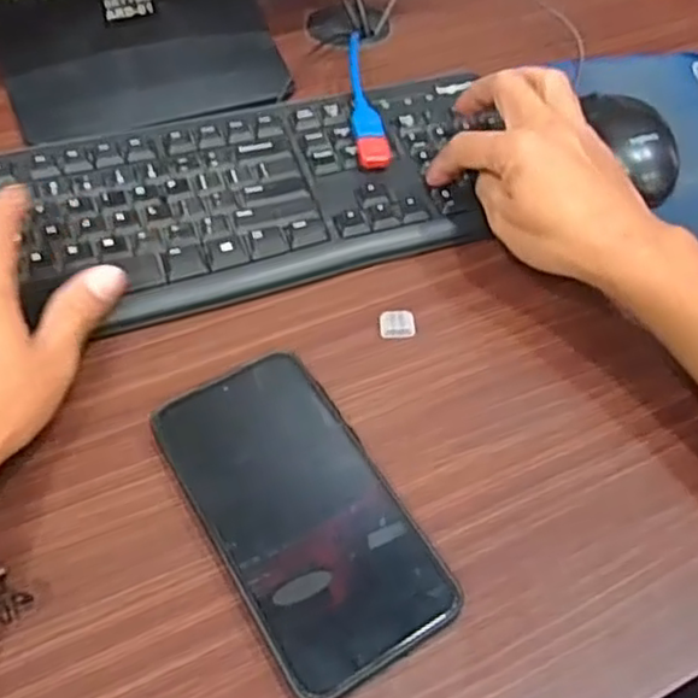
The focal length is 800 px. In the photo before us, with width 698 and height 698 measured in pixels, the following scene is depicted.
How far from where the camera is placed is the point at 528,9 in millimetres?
609

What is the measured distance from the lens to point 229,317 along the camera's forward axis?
44.2 centimetres

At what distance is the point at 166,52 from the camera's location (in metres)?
0.591

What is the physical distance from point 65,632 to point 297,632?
98 millimetres

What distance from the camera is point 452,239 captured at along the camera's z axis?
0.473 m

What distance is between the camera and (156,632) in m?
0.345

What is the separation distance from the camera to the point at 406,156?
1.653 feet

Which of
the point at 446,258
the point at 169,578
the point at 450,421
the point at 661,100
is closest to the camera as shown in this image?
the point at 169,578

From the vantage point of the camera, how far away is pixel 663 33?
704 millimetres

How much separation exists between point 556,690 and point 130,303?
28.1 centimetres

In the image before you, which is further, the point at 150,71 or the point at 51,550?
the point at 150,71

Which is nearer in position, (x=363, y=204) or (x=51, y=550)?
(x=51, y=550)

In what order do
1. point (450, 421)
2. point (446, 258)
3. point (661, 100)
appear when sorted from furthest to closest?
point (661, 100)
point (446, 258)
point (450, 421)

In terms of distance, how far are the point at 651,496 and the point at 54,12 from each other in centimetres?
56.3

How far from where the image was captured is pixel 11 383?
1.194 feet

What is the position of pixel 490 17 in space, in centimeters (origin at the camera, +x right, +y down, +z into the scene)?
(11.3, -26.3, 61.7)

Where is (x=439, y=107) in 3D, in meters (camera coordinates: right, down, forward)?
(0.062, -0.164, 0.531)

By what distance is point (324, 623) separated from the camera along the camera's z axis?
0.336 m

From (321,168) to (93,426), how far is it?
0.691 feet

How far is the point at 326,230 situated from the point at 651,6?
1.467 feet

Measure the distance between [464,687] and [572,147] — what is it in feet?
0.880

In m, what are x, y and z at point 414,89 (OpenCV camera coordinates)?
(0.047, -0.185, 0.558)

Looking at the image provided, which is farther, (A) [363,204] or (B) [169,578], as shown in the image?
(A) [363,204]
